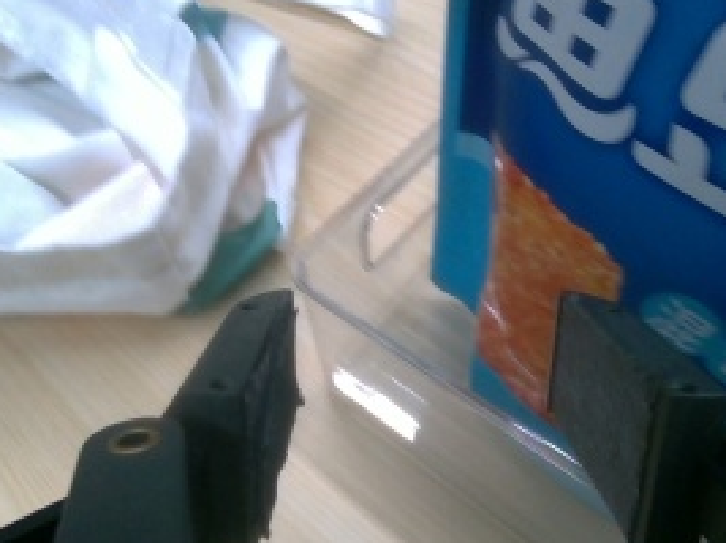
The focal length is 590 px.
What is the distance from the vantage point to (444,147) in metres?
0.190

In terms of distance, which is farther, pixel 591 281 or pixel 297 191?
pixel 297 191

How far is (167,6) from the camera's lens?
0.236 m

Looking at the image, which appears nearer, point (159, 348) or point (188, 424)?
point (188, 424)

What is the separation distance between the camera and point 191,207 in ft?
0.690

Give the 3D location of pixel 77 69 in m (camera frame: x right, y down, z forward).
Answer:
(-0.138, -0.098, 0.290)

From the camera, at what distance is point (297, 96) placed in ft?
0.964

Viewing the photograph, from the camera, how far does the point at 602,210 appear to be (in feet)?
0.411

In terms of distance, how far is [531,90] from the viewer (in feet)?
0.417

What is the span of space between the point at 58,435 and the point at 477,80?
0.648 ft

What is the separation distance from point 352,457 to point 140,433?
0.514 ft

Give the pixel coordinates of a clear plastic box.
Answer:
(406, 335)

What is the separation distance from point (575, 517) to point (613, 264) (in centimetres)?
11.2

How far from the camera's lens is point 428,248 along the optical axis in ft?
0.881

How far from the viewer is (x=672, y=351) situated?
0.079 meters

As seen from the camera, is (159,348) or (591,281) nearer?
(591,281)

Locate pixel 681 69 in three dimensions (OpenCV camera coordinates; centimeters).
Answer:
(5.4, -3.4, 10.0)

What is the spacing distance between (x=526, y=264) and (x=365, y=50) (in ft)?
0.802
